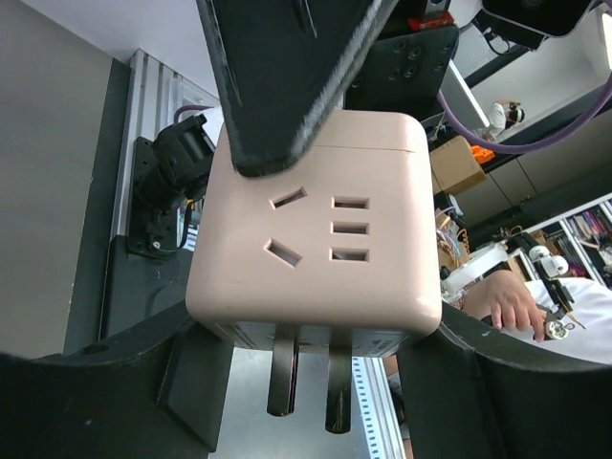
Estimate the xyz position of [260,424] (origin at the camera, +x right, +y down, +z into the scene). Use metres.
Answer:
(-0.069, 0.266, 0.509)

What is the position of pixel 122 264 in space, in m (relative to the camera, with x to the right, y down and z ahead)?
(-0.233, 0.043, 0.461)

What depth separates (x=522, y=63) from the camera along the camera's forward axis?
4080mm

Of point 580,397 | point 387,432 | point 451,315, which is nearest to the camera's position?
point 580,397

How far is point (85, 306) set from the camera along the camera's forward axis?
1.358 feet

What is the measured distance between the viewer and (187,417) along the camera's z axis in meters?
0.086

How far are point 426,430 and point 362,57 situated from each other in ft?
0.306

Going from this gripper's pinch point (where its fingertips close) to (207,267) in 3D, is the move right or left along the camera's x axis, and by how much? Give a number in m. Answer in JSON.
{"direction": "left", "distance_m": 0.023}

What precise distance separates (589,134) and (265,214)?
4.696 metres

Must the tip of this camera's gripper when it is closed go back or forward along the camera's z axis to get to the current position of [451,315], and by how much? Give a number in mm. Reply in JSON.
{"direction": "back", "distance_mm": 54}

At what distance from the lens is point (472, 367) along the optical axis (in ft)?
0.216

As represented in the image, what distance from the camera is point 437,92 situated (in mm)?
192

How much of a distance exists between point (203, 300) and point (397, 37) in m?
0.141

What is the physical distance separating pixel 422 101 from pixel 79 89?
1.750ft

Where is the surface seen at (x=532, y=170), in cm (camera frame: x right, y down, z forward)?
(243.4, -65.4, 407.3)

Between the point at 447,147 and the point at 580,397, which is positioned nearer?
the point at 580,397

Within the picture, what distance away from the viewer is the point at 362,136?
0.307 feet

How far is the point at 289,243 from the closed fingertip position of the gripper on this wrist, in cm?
7.0

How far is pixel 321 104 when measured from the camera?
0.080 m

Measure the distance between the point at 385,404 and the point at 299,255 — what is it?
30.92 inches

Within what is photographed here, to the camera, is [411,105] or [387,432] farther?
[387,432]

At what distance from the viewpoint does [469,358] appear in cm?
6.8

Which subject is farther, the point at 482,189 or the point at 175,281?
the point at 482,189

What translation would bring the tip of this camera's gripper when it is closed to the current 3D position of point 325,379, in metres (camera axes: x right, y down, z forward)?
(0.025, 0.243, 0.506)

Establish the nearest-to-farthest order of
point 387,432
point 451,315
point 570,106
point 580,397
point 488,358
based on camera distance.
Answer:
point 580,397 → point 488,358 → point 451,315 → point 387,432 → point 570,106

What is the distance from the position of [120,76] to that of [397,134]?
0.656 m

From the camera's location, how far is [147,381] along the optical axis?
66mm
